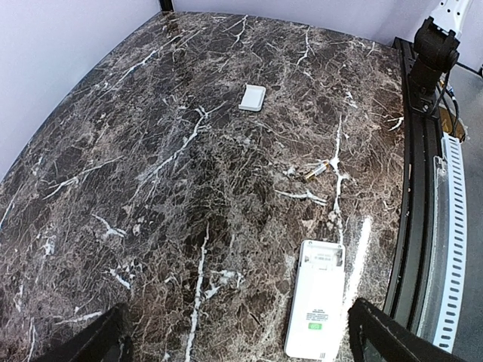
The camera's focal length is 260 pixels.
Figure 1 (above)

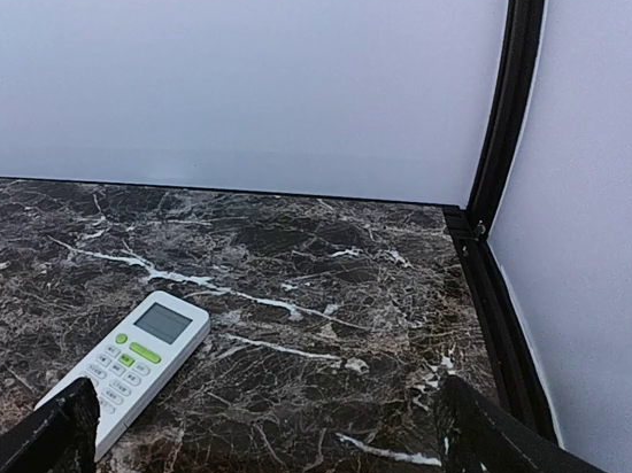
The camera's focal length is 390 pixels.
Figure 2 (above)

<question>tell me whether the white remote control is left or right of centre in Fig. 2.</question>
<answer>left</answer>
